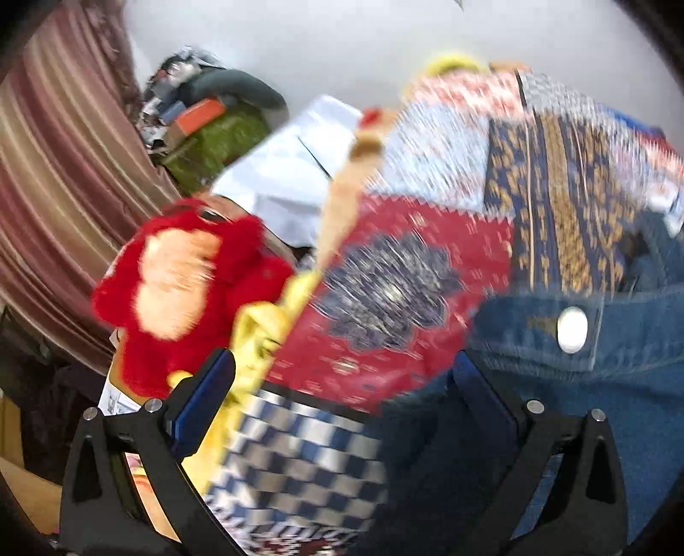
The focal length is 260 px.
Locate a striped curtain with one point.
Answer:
(64, 171)

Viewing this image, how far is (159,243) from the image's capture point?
0.289 meters

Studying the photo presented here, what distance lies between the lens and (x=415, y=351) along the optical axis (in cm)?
15.5

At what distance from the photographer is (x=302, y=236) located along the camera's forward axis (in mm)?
431

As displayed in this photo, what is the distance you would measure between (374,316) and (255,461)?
132 mm

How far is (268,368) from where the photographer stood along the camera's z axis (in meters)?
0.182

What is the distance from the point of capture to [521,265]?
16.4 centimetres

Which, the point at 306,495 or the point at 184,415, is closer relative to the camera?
the point at 184,415

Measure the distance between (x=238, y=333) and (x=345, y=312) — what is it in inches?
5.83

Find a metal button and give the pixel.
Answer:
(573, 329)

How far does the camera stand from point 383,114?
34.8 centimetres

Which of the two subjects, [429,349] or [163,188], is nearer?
[429,349]

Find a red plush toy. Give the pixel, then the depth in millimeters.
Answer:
[184,291], 271 millimeters

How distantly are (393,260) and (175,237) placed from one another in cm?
27.6

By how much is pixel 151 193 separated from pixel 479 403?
1.578 metres

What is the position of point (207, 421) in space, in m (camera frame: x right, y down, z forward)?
(-0.048, 0.052, 0.074)

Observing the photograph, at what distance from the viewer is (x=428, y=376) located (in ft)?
0.469

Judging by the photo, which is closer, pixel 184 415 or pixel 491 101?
pixel 184 415

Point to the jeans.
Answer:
(641, 399)

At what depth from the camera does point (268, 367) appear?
18.3cm

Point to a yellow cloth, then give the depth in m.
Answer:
(261, 329), 0.264 m

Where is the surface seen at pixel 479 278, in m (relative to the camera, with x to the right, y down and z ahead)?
(0.101, 0.002, 0.177)
